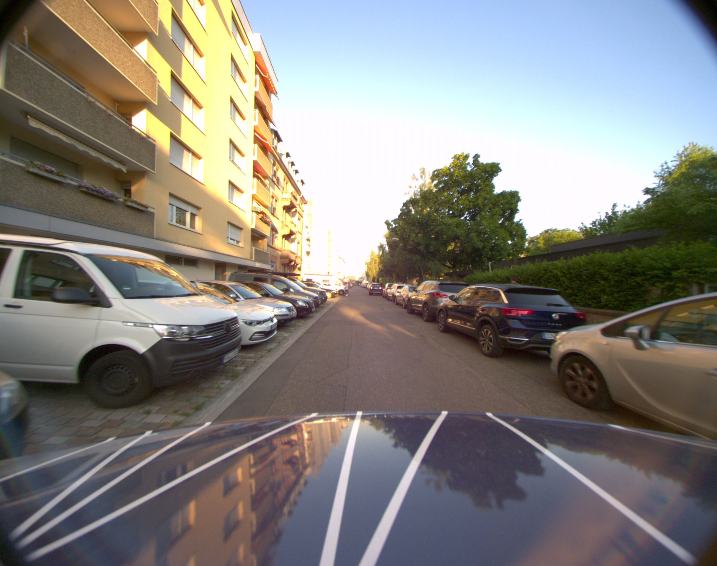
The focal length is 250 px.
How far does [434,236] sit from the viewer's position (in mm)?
22527

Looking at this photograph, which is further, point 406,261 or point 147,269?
point 406,261

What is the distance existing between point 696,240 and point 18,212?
2033 cm

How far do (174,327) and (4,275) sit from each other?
75.5 inches

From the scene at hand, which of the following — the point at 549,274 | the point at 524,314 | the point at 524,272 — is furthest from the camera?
the point at 524,272

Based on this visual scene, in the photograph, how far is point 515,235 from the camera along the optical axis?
22007 millimetres

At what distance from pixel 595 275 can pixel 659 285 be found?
173 centimetres

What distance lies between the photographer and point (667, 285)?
6.49 m

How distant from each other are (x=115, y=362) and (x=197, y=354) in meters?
0.97

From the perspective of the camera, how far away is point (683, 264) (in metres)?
6.30

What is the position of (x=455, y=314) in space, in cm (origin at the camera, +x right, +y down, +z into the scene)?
(259, 78, 681)

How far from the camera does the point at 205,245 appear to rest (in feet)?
46.7

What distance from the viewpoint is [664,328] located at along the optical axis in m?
2.38

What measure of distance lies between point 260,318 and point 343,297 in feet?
72.5

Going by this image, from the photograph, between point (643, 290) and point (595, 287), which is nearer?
point (643, 290)

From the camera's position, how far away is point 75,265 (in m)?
3.12

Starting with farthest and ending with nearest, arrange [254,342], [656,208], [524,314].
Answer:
[656,208]
[254,342]
[524,314]

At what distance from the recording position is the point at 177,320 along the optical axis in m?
3.38

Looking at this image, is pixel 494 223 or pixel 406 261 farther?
pixel 406 261

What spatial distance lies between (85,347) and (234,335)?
1.76 m

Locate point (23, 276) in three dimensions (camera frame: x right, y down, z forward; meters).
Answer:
(-4.07, -0.11, 3.05)

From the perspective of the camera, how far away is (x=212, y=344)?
3.70 metres

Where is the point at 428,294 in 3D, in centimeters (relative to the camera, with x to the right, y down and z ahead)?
(271, 35, 993)
